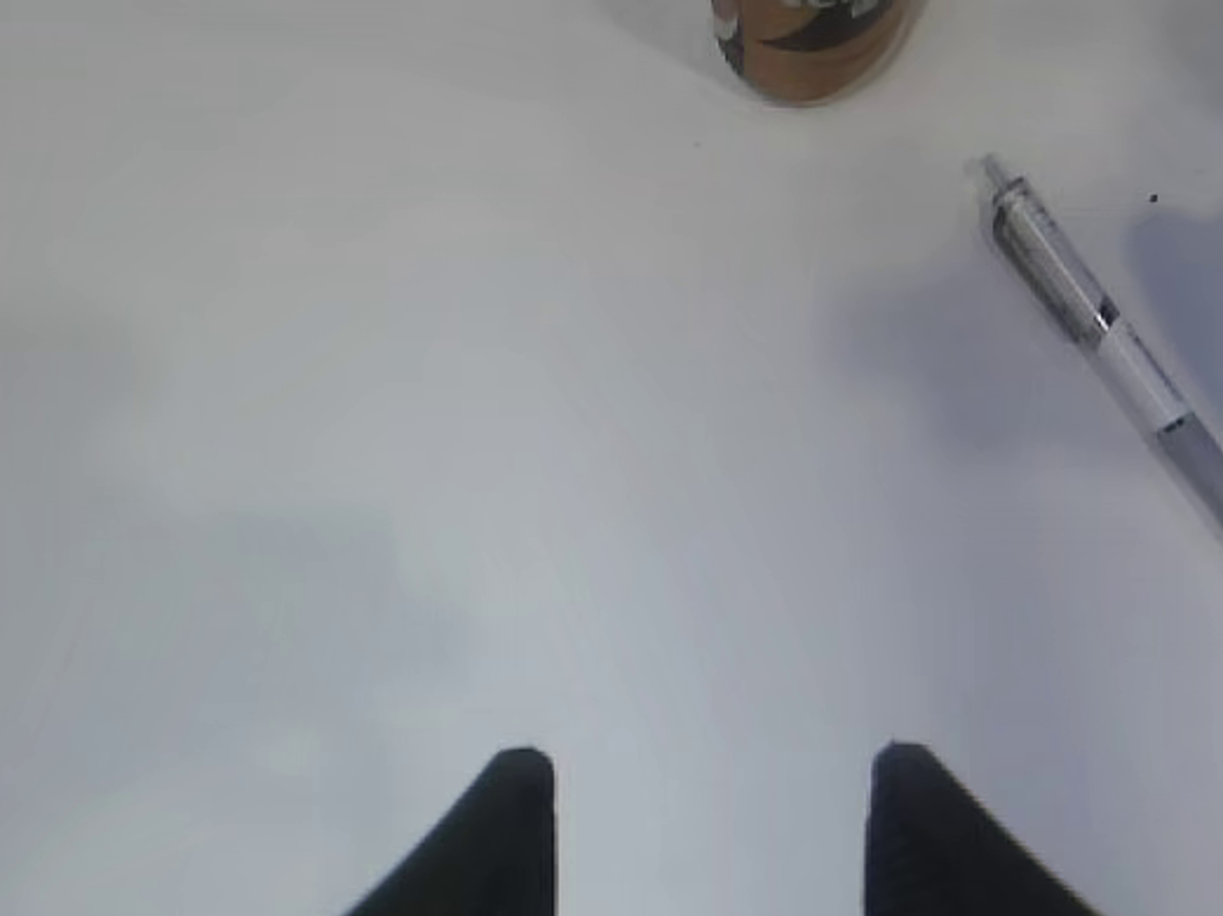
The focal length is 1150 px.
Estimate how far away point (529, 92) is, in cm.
36.1
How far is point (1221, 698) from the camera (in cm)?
32.0
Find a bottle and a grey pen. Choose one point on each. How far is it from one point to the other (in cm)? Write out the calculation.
Bottle: at (799, 48), depth: about 31.7 cm
Grey pen: at (1024, 229), depth: about 33.3 cm
Gap in the image plane: about 8.0 cm
Depth gap = 33.3 - 31.7 = 1.6 cm
Total distance = sqrt(gap in the image plane^2 + depth gap^2) = sqrt(8.0^2 + 1.6^2) = 8.2 cm
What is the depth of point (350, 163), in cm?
36.3
